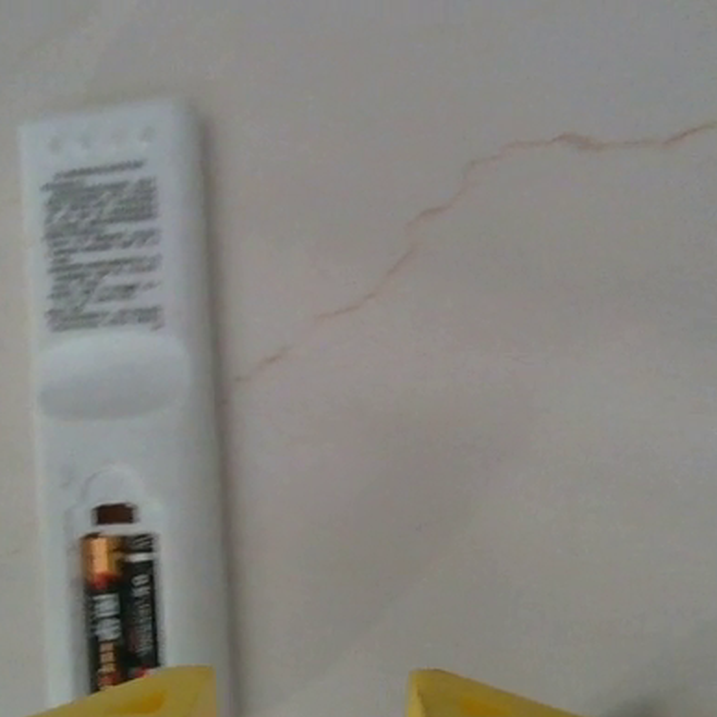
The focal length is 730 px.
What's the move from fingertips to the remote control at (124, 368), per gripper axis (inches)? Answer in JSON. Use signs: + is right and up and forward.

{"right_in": -1.9, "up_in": 0.2, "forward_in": 4.2}

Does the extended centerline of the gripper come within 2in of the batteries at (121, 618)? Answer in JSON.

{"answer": false}

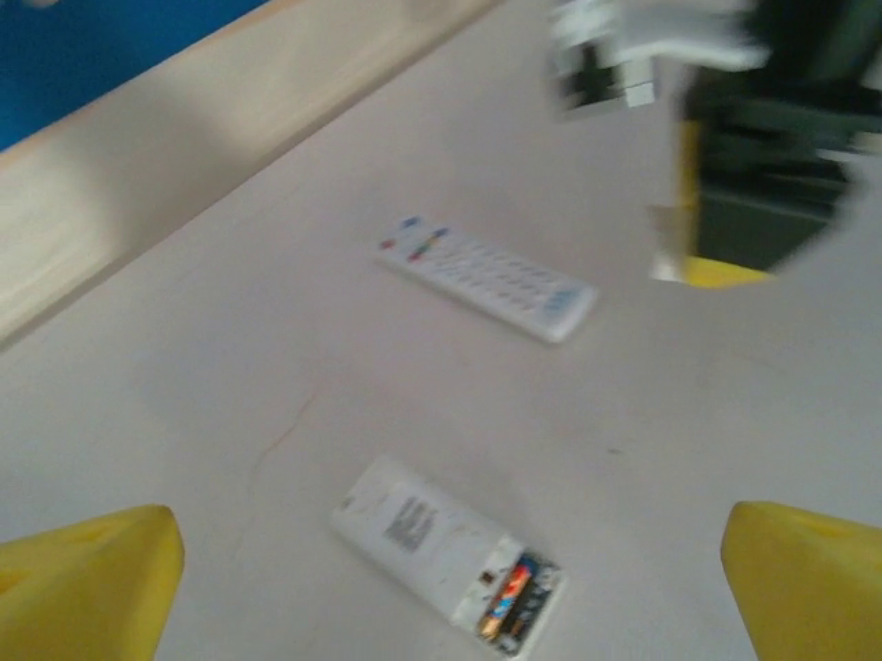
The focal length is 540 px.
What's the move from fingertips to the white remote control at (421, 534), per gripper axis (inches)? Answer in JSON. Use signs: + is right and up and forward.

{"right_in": -0.5, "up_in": -6.1, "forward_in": 5.7}

